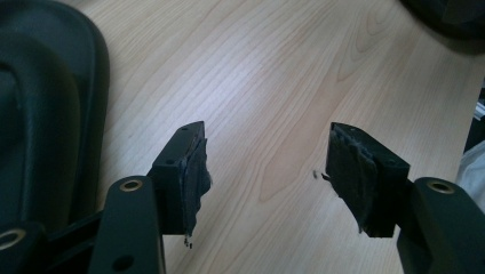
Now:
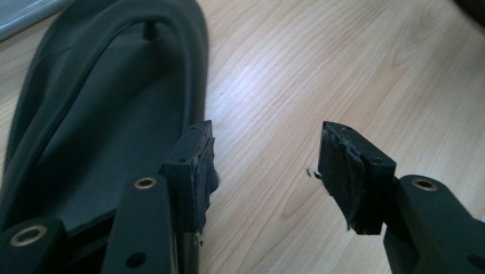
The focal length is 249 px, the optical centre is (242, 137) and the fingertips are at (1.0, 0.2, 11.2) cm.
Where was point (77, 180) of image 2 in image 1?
out of view
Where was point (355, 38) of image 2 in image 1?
[294, 51]
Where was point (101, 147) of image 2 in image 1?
out of view
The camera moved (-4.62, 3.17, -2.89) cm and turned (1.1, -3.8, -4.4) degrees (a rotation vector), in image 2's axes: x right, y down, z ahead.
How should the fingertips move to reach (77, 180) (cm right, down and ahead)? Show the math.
Match in image 1: out of view, so can't triangulate
Depth ≈ 14.8 cm
Right of the camera = (x − centre x) × depth / focal length = (77 − 242) × 14.8 / 249 = -9.8 cm
Down from the camera = (y − centre y) × depth / focal length = (180 − 137) × 14.8 / 249 = 2.6 cm
Offset = (right, down, depth) − fingertips = (-9.8, 2.6, 14.8) − (1.0, 0.2, 11.2) = (-10.8, 2.4, 3.6) cm
Between the fingers? no
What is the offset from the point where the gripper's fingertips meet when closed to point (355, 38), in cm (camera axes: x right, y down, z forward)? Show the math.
Match in image 1: (294, 51)
Lens distortion: small
Corrected for the turn = (294, 51) rotated by (-1.1, 3.8, 4.4) degrees = (317, 60)
Shift in x = 317 − 355 = -38 px
Pixels from centre = 317 − 242 = 75 px
Depth = (focal length × move right − pixels from centre × move ahead) / shift = (249 × (-4.62) − 75 × (-2.89)) / (-38) = (-1150.38 − (-216.75)) / (-38) = -933.63 / (-38) = 24.6 cm
Right of the camera = (x − centre x) × depth / focal length = (355 − 242) × 24.6 / 249 = 11.2 cm
Down from the camera = (y − centre y) × depth / focal length = (38 − 137) × 24.6 / 249 = -9.8 cm
Offset = (right, down, depth) − fingertips = (11.2, -9.8, 24.6) − (1.0, 0.2, 11.2) = (10.2, -10.0, 13.4) cm
Between the fingers? no
